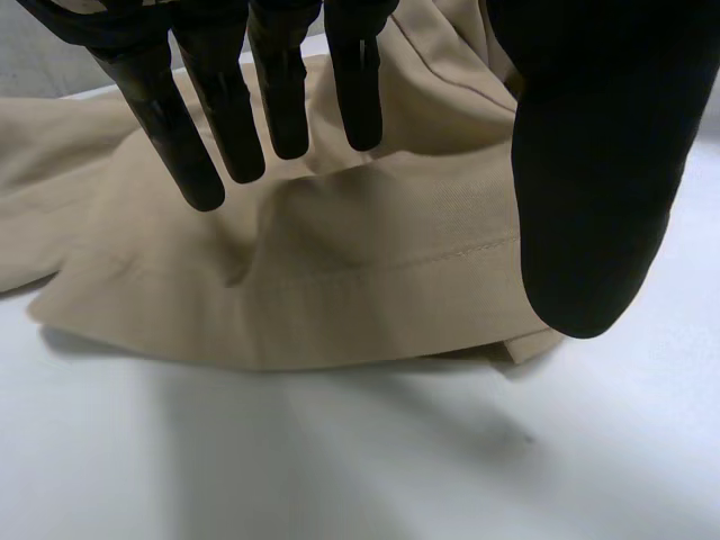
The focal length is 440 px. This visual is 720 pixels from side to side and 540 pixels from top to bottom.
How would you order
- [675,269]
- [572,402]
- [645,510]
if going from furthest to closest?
[675,269], [572,402], [645,510]

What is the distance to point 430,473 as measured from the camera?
250 mm

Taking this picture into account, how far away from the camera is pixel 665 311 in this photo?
0.334 meters

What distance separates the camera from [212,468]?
0.255 metres

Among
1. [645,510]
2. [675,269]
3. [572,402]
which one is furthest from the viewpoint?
[675,269]

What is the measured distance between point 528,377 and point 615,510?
0.283ft

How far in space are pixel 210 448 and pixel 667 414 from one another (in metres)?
0.285

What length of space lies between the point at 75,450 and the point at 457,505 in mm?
226

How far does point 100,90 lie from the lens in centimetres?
64.5

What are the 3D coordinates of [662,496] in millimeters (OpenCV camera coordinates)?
(167, 124, 243)

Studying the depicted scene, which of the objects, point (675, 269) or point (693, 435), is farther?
point (675, 269)

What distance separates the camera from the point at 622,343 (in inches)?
12.37

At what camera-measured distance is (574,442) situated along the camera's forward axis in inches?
10.38

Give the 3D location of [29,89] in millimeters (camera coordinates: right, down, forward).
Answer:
(-464, -259, 614)

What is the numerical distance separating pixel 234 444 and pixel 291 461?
0.037m

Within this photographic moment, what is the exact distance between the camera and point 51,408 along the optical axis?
282 millimetres

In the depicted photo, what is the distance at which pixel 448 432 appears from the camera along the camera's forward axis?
0.267 metres

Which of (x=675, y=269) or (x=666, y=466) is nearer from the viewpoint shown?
(x=666, y=466)

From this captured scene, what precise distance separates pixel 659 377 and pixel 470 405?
0.133m

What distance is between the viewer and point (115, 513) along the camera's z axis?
0.782ft

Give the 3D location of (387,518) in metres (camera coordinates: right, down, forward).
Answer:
(0.014, 0.130, 0.234)

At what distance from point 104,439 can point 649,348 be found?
36.9 cm
